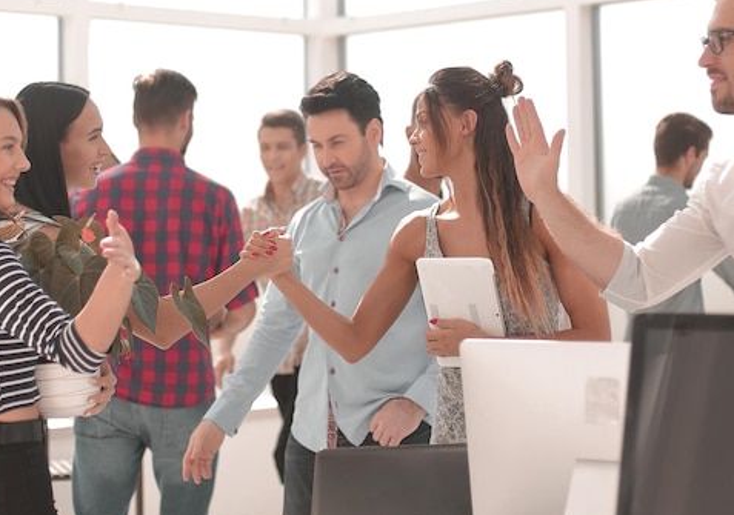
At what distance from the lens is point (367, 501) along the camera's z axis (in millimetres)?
2545

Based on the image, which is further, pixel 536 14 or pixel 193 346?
pixel 536 14

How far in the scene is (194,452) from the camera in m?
3.38

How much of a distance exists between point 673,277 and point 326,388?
39.7 inches

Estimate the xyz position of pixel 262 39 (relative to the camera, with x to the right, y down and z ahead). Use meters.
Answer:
(-0.51, -1.07, 6.88)

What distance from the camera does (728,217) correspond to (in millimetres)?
2844

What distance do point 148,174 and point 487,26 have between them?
2621 mm

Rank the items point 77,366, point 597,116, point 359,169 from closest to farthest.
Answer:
point 77,366 < point 359,169 < point 597,116

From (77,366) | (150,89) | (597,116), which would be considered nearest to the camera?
(77,366)

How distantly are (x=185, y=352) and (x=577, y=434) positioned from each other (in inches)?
90.4

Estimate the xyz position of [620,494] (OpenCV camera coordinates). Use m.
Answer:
(0.31, 0.29, 1.75)

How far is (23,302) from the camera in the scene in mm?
2606

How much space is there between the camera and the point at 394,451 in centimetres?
257

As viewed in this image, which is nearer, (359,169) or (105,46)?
(359,169)

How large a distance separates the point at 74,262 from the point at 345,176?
3.20 ft

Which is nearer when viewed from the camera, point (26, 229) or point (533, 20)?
point (26, 229)

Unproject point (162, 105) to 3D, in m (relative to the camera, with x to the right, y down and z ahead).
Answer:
(-0.63, -0.47, 4.35)

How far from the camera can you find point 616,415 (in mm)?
2048

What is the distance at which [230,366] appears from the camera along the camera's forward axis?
589cm

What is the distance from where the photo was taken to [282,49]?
696 cm

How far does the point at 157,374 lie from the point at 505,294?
144cm

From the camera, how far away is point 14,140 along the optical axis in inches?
110

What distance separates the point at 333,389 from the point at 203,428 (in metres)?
0.35
